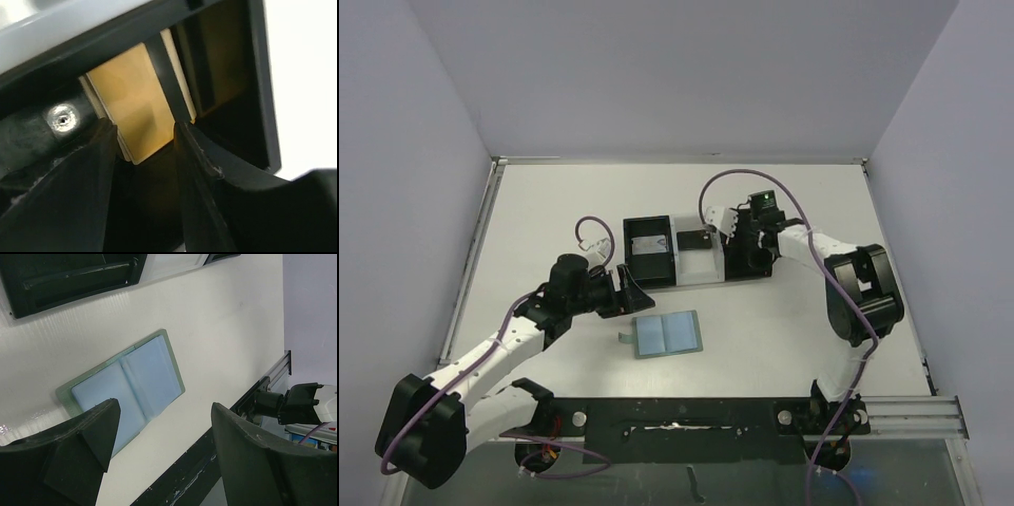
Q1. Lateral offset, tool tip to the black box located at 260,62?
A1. 5 centimetres right.

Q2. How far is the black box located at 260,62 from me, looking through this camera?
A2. 12 centimetres.

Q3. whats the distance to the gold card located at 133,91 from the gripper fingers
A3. 3 centimetres.

